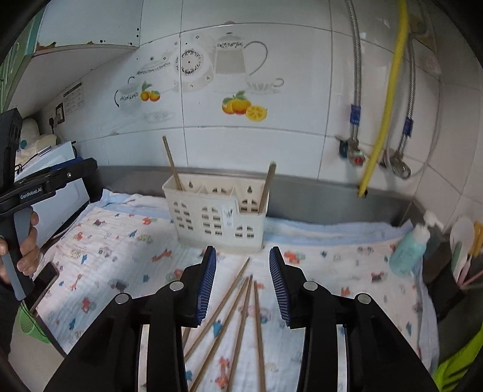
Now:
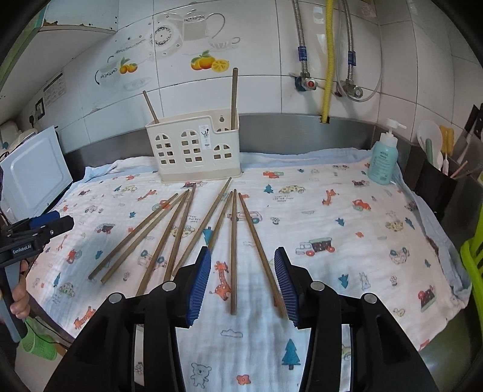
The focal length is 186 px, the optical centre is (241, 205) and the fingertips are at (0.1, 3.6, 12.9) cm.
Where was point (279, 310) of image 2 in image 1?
out of view
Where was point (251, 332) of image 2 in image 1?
out of view
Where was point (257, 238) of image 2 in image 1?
[260, 340]
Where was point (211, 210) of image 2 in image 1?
[225, 298]
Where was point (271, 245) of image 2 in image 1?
[271, 349]
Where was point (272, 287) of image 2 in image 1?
[262, 386]
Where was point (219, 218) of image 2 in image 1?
[230, 310]
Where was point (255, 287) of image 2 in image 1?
[248, 384]
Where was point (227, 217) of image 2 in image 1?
[238, 310]
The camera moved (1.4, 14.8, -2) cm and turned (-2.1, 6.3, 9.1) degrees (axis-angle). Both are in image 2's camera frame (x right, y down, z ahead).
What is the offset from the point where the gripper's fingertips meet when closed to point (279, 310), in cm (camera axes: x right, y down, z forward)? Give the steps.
Match in image 1: out of view, so can't triangulate
Estimated depth ≈ 17.4 cm
Right of the camera ≈ 4.2 cm
Down from the camera ≈ 11.4 cm
Offset = (right, down, depth) - fingertips = (4.2, 11.4, 17.4) - (0.1, 3.6, 12.9) = (4.1, 7.8, 4.5) cm
Between the fingers? no
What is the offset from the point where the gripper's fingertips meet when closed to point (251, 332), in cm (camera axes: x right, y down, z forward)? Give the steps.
Match in image 1: out of view, so can't triangulate
Estimated depth ≈ 15.7 cm
Right of the camera ≈ 1.1 cm
Down from the camera ≈ 12.9 cm
Offset = (right, down, depth) - fingertips = (1.1, 12.9, 15.7) - (0.1, 3.6, 12.9) = (1.0, 9.3, 2.8) cm
Between the fingers? no
